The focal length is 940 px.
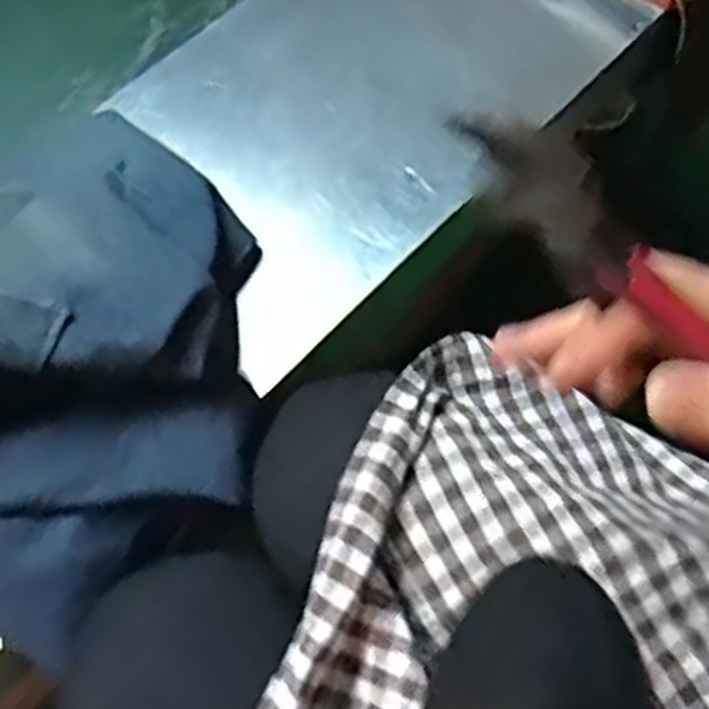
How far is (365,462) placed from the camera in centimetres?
43.0

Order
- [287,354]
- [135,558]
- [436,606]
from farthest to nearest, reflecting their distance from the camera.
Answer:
[287,354] > [135,558] > [436,606]

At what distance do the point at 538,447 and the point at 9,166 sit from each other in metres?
0.351

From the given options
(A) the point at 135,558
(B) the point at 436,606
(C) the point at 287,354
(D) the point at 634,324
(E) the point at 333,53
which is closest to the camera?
(D) the point at 634,324

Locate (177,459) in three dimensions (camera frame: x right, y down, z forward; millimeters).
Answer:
(-93, 54, 512)

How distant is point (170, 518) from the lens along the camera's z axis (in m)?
0.505

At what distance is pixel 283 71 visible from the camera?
66.2 centimetres

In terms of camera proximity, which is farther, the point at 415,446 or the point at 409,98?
the point at 409,98

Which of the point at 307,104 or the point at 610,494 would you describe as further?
the point at 307,104

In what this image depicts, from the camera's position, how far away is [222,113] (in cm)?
65.0

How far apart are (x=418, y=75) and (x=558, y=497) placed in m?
0.361

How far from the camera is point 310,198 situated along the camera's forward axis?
2.066 feet

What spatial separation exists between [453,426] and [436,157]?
0.772 ft

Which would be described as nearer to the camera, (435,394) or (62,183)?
(435,394)

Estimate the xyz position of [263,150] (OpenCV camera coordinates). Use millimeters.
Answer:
(-63, -141, 645)

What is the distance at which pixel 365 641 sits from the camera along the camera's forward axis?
422 mm

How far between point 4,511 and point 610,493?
12.00 inches

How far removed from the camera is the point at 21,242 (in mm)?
517

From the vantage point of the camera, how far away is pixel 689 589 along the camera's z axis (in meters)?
0.413

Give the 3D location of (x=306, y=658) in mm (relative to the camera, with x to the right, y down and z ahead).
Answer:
(-19, 123, 400)

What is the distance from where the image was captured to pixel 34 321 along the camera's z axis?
1.539 ft

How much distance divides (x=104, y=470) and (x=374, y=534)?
17.0cm

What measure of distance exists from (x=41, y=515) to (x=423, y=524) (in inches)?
8.11
